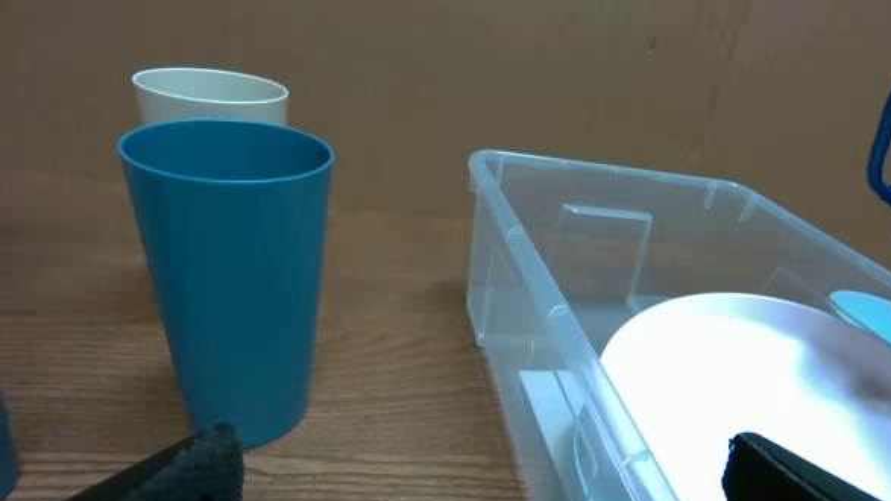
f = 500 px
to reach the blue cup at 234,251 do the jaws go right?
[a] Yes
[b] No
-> b
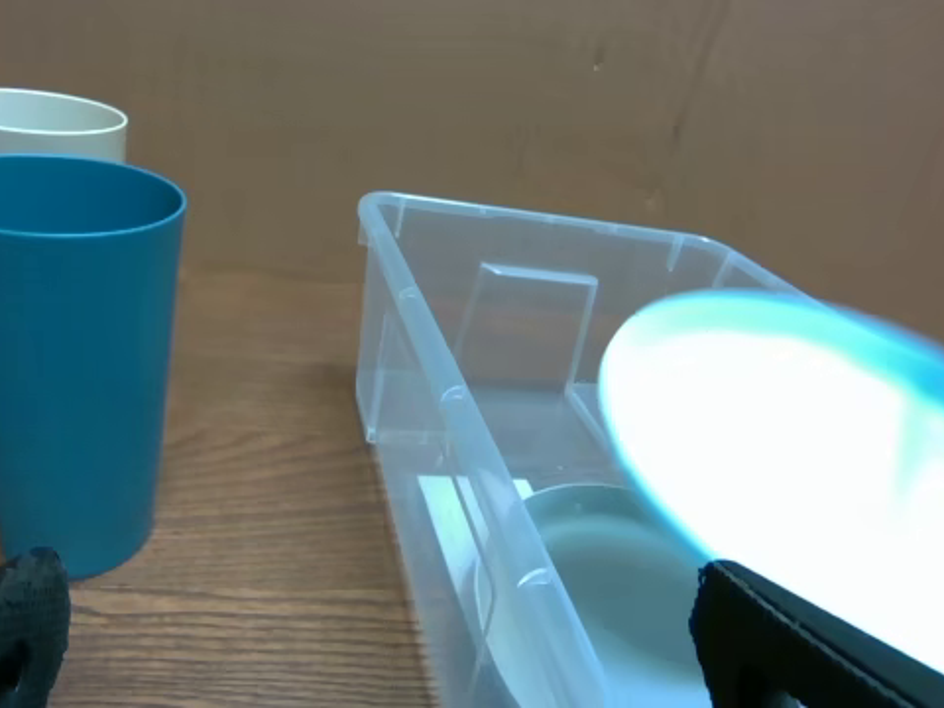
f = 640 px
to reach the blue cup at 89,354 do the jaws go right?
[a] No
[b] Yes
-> a
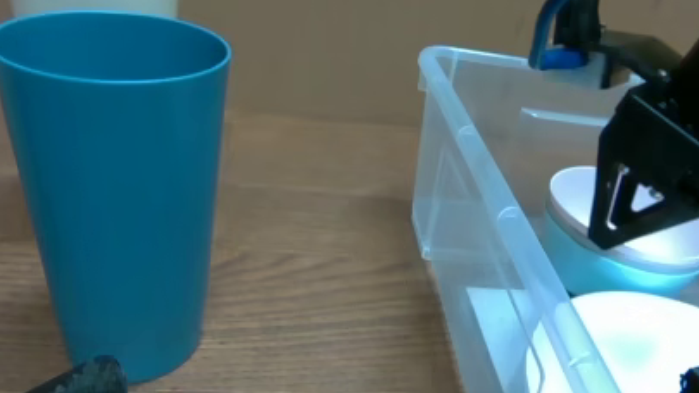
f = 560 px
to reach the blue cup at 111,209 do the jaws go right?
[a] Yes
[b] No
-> b
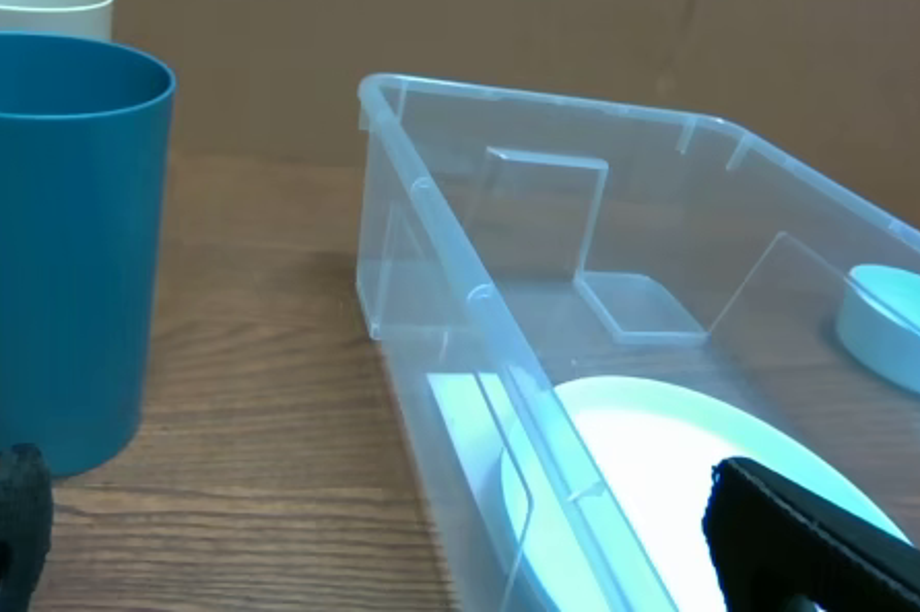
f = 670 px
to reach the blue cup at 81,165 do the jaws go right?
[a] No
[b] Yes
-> a
